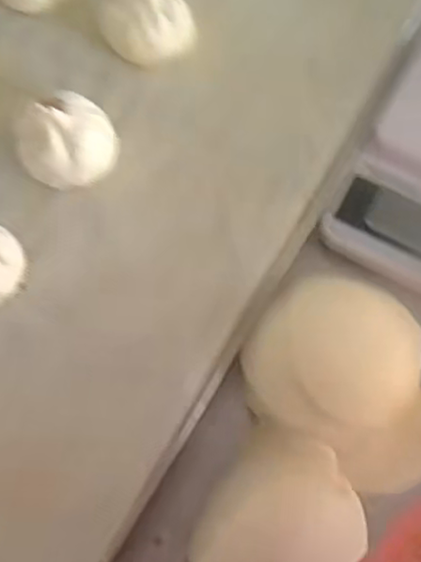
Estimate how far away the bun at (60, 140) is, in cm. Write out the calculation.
Opposite edges: (14, 140), (119, 140)
Actual span ≈ 6.4 cm
Span in the image = 119 − 14 = 105 px
Focal length ≈ 660 px
Depth = focal length × actual span ÷ span in the image = 660 × 6.4 ÷ 105 = 40.2 cm
